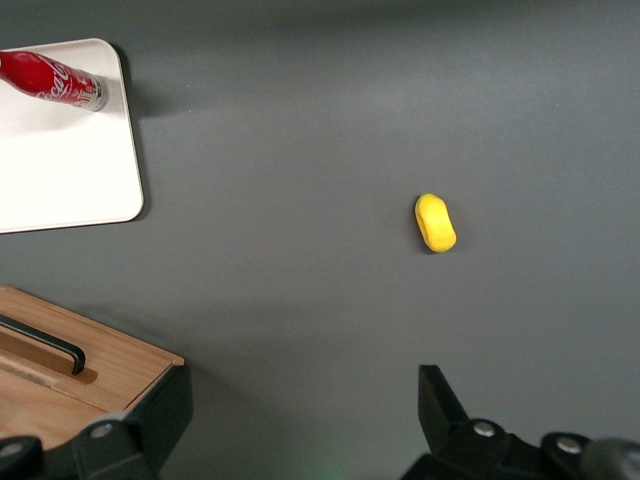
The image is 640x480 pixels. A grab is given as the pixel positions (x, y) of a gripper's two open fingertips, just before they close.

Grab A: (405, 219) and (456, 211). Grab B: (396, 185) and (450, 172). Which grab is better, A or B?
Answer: A

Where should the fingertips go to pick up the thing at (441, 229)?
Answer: [[412, 229], [452, 216]]

